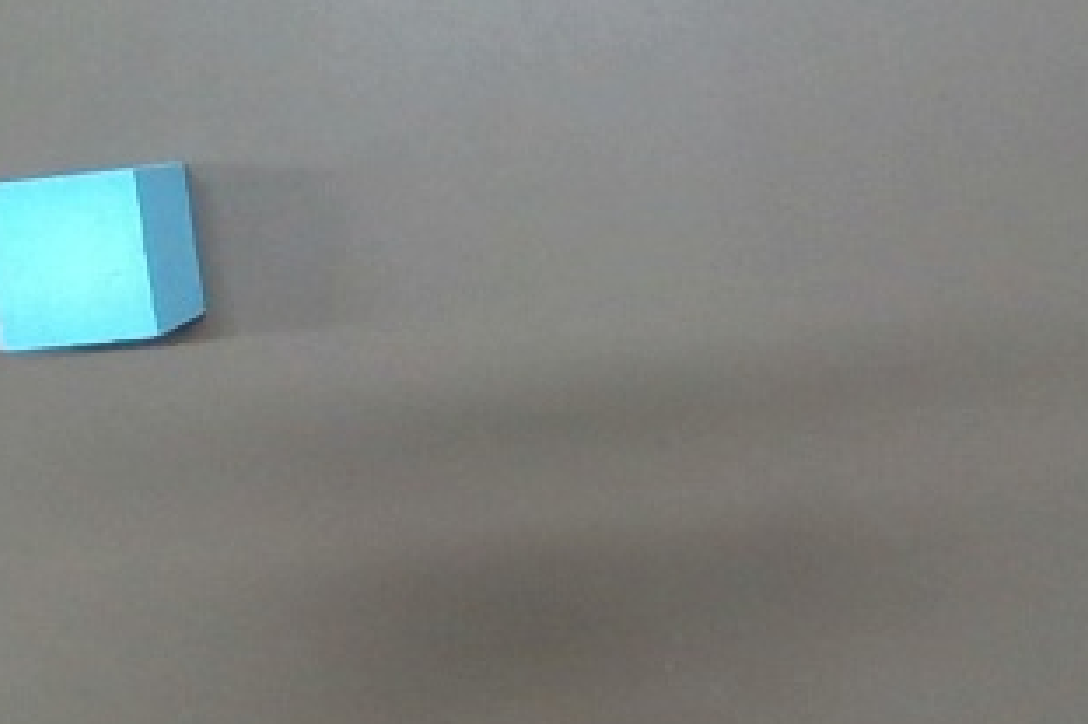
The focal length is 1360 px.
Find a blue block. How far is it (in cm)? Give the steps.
Location: (92, 253)
Edge pixels: (80, 178), (102, 344)
Size in the image = sqrt((102 - 80)**2 + (344 - 178)**2) = 167 px
Actual size ~ 5.9 cm
Depth = focal length * actual size / size in the image = 1360 * 5.9 / 167 = 48.0 cm
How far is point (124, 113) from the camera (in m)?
0.527
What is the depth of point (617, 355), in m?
0.543
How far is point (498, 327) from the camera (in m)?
0.542
